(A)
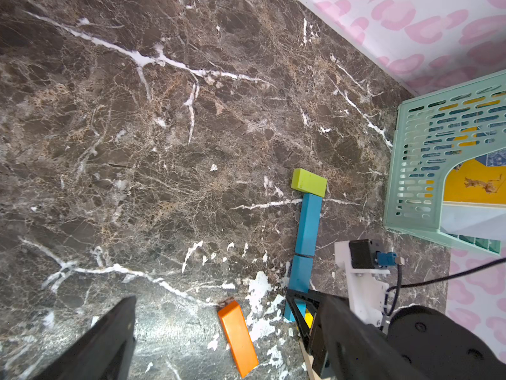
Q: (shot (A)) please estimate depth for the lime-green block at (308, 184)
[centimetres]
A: 34.8
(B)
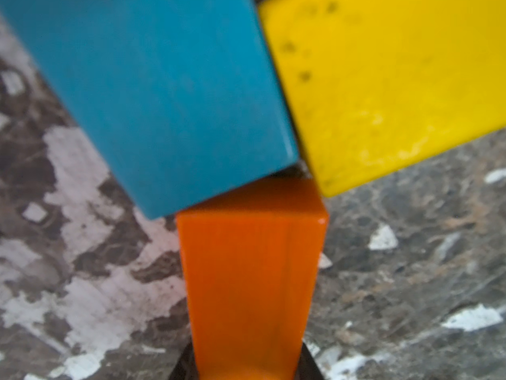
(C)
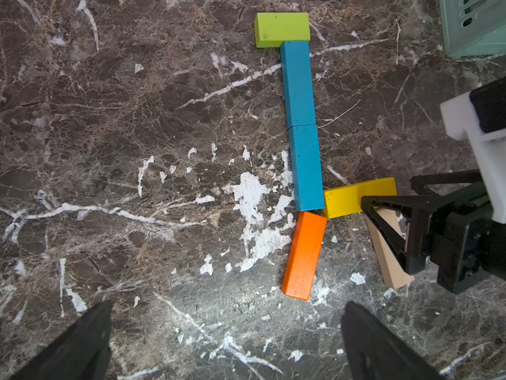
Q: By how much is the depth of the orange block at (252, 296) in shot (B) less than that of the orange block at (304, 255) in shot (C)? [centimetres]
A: 22.0
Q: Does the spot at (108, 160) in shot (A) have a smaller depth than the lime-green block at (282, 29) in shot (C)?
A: Yes.
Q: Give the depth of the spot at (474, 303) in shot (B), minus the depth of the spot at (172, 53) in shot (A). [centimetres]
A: -16.1
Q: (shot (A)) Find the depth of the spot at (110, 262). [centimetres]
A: 21.5
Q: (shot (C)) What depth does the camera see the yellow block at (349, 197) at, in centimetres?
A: 29.2
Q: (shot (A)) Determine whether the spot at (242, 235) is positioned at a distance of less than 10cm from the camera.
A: No.
